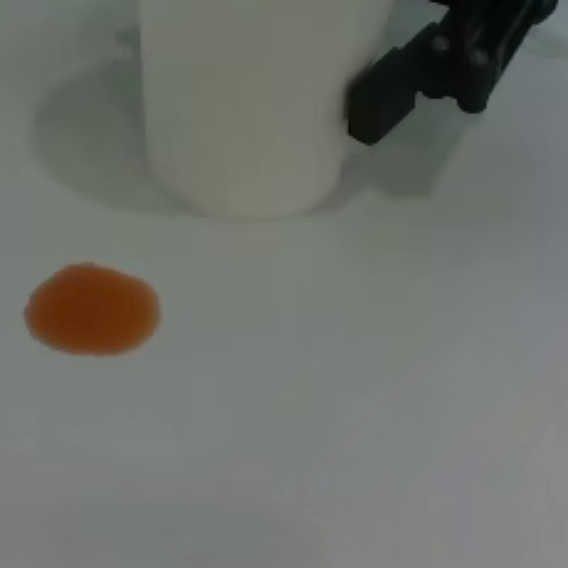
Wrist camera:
Next, the distance between the stain at pixel column 92, row 309 and the cup at pixel column 275, row 18.
(A) 16 inches
(B) 5 inches
(C) 3 inches
(D) 9 inches
C
